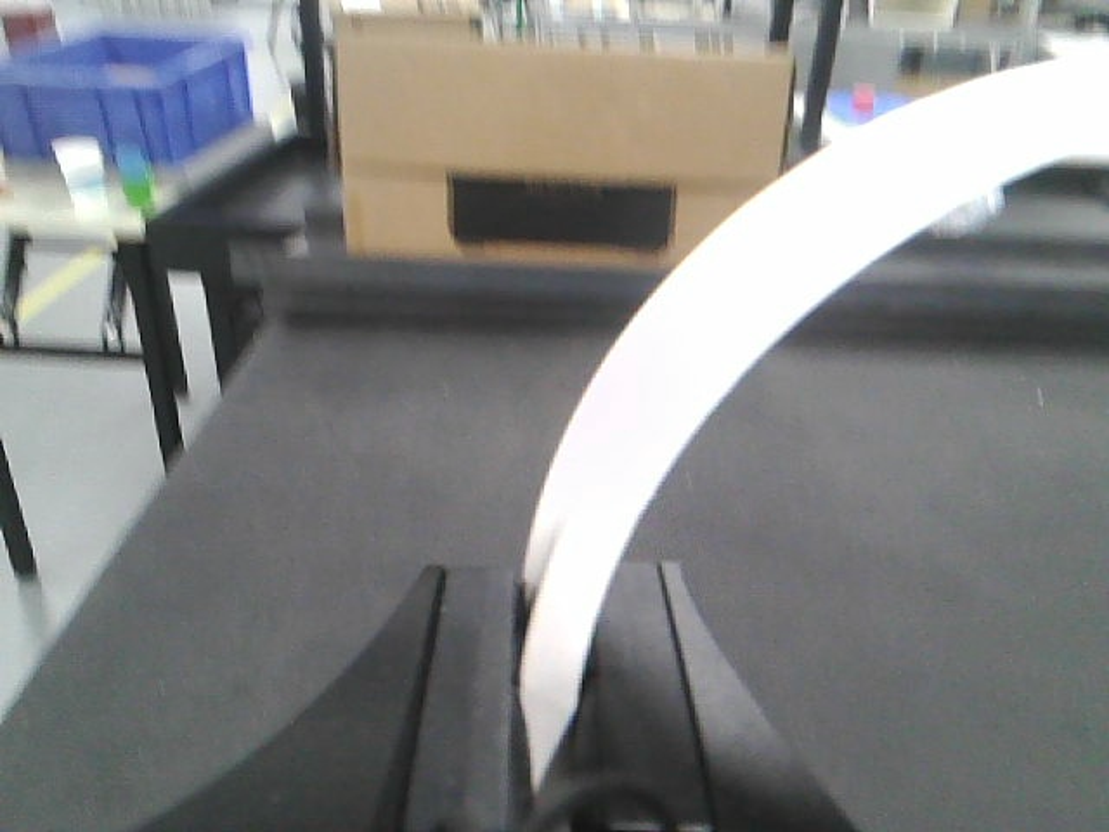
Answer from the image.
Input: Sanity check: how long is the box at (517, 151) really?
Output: ~17.8 inches
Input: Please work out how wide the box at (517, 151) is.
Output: ~8.4 inches
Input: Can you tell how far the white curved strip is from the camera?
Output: ~3.4 inches
